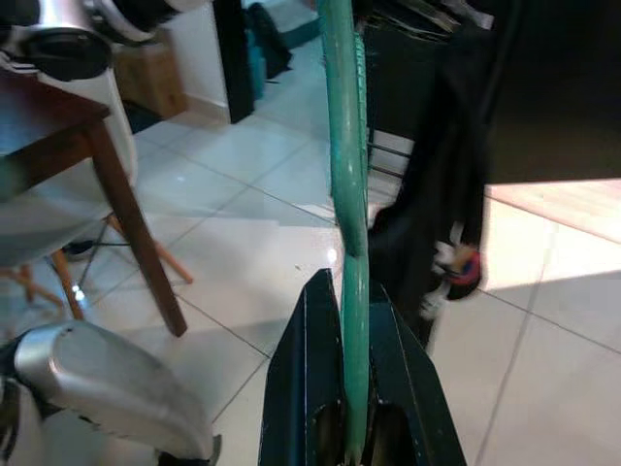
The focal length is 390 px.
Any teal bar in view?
yes
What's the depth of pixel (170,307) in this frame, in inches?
about 39.9 in
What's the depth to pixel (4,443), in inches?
about 12.6 in
